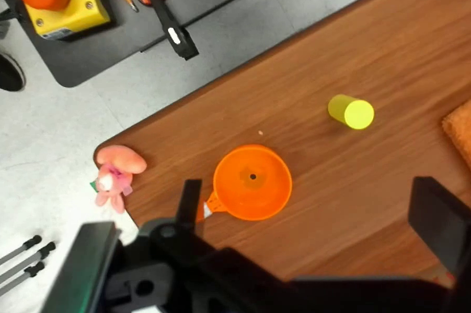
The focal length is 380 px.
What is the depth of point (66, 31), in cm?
44.1
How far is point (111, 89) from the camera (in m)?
1.244
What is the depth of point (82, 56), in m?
0.479
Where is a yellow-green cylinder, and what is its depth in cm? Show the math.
Pixel: (350, 109)
Edge pixels: (344, 123), (357, 98)
Apparent size = sqrt((357 - 344)**2 + (123 - 98)**2) = 28 px
Physical size ~ 2.8 cm
Distance from the camera = focal length * physical size / apparent size = 380 * 2.8 / 28 = 38.0 cm
